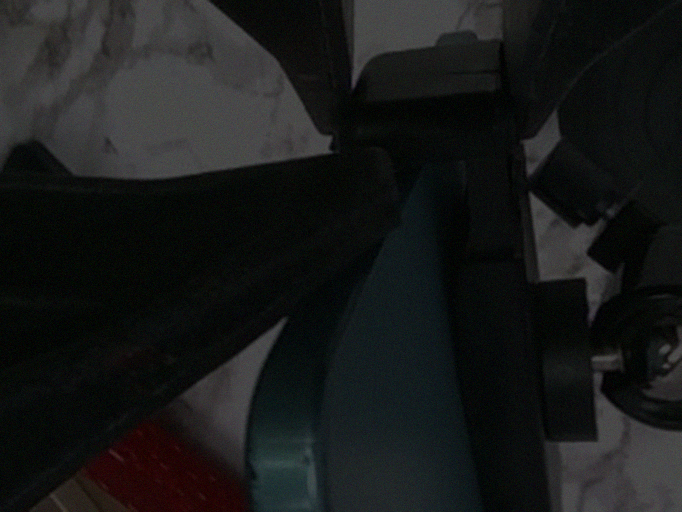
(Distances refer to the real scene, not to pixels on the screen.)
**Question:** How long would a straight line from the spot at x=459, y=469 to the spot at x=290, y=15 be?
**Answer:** 0.071 m

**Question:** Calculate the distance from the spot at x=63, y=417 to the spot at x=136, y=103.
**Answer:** 0.335 m

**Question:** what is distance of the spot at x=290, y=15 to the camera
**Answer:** 0.094 m

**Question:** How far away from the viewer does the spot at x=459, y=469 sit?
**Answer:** 0.132 m

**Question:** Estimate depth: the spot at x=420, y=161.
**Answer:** 0.124 m

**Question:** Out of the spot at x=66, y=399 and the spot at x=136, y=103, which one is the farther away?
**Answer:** the spot at x=136, y=103

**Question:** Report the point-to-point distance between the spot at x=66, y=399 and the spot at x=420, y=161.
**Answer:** 0.061 m

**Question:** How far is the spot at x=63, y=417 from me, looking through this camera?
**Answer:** 0.082 m

